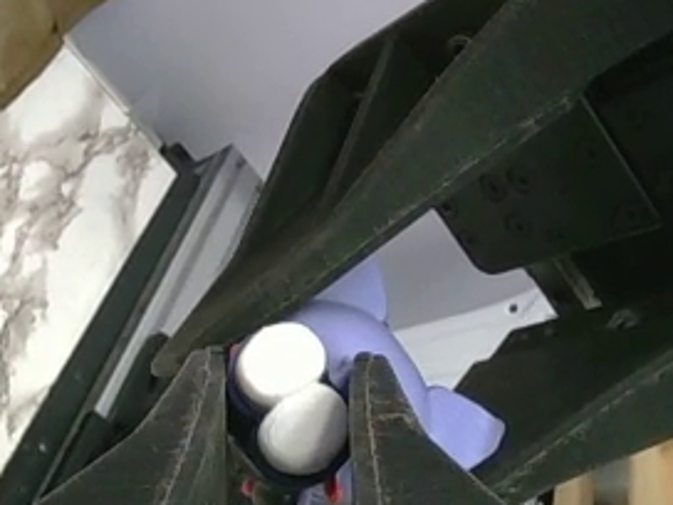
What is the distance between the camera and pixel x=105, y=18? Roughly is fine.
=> roughly 81 cm
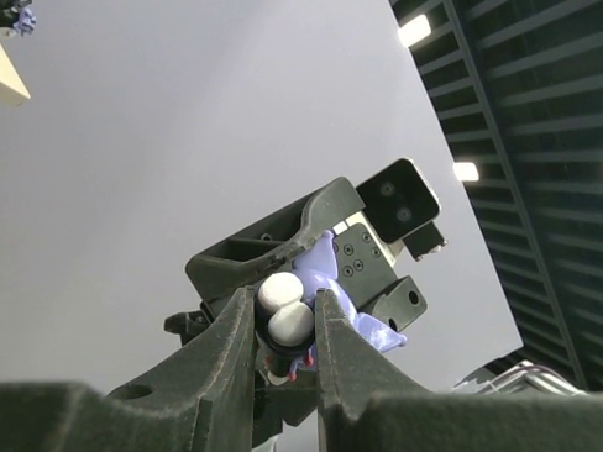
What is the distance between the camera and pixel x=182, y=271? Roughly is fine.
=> roughly 78 cm
